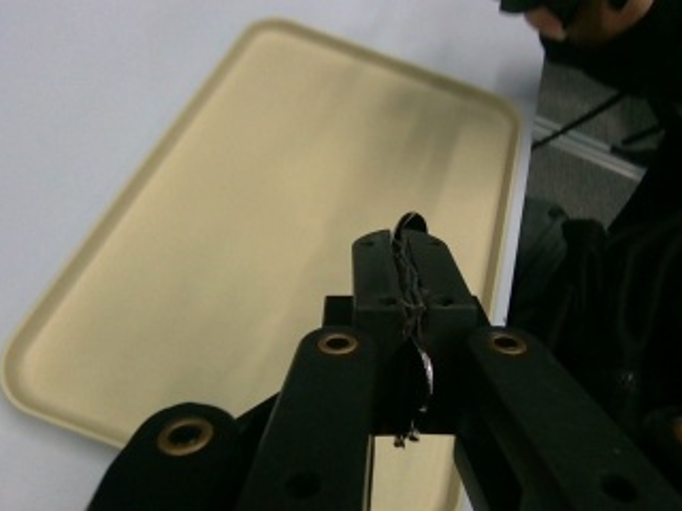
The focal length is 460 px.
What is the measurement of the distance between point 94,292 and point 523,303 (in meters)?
0.331

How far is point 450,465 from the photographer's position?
0.270m

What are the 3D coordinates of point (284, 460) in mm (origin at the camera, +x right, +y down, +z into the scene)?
(-6, 23, 52)

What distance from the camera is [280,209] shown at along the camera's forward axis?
1.121 feet

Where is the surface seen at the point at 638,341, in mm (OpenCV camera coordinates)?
(189, 55, 288)

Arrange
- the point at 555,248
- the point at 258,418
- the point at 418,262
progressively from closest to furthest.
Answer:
the point at 258,418, the point at 418,262, the point at 555,248

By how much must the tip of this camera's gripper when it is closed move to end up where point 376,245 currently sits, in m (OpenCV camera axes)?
(-0.003, -0.010, 0.005)

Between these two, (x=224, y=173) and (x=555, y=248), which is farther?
(x=555, y=248)

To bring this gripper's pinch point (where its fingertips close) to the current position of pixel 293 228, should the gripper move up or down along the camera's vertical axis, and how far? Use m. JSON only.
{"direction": "up", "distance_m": 0.027}

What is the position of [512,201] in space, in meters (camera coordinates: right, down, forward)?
(0.142, -0.045, 0.378)

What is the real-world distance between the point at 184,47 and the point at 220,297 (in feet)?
0.816

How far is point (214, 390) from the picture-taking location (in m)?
0.271

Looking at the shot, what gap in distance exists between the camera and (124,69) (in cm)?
38.9

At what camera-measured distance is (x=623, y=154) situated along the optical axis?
1.439m

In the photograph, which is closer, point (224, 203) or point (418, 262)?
point (418, 262)

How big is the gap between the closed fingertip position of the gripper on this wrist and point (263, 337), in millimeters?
193

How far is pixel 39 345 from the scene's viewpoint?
267mm

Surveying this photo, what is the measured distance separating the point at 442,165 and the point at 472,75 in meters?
0.132

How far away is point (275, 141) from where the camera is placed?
1.226 feet

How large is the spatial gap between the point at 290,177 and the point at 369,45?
0.189 meters

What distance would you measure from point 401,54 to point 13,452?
43.6cm

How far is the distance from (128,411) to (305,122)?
254 millimetres

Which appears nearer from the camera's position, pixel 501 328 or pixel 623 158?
pixel 501 328

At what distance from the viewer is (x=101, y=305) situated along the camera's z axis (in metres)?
0.285

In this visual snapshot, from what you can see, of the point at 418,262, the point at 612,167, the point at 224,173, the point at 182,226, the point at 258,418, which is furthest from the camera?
the point at 612,167

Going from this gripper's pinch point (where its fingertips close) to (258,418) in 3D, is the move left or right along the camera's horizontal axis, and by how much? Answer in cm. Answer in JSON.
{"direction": "left", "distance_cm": 2.4}

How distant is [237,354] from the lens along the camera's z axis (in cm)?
28.4
